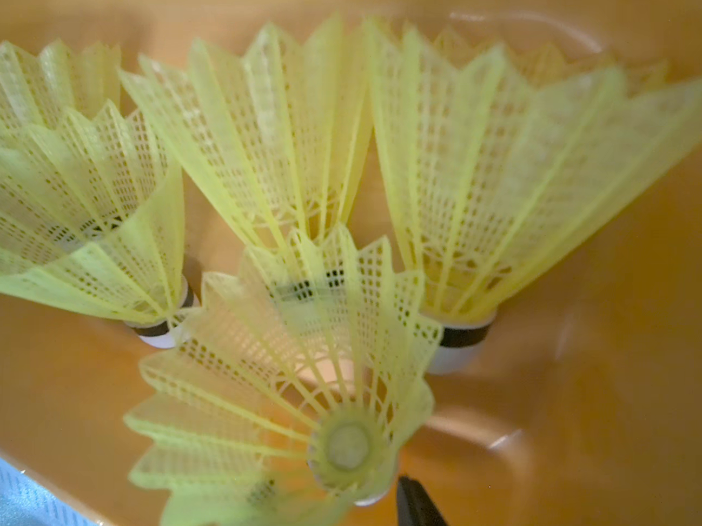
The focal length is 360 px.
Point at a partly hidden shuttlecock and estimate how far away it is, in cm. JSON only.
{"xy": [64, 228], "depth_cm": 12.1}
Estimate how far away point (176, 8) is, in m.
0.119
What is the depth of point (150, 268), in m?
0.112
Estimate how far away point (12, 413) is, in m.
0.140
